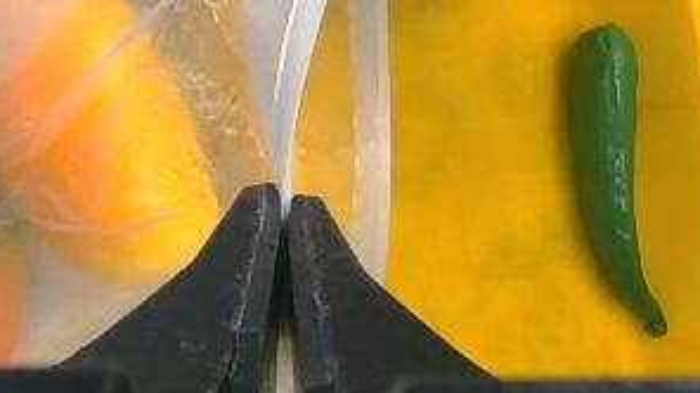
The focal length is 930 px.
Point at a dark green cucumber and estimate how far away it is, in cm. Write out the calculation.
Pixel: (601, 76)
Edge pixels: (596, 28), (626, 306)
Apparent size = √((626 − 596)² + (306 − 28)²) = 280 px
True size ≈ 13.9 cm
Distance from the camera = focal length × true size / apparent size = 930 × 13.9 / 280 = 46.2 cm
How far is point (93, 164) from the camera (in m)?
0.26
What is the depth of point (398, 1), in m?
0.43
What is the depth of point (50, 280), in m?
0.27
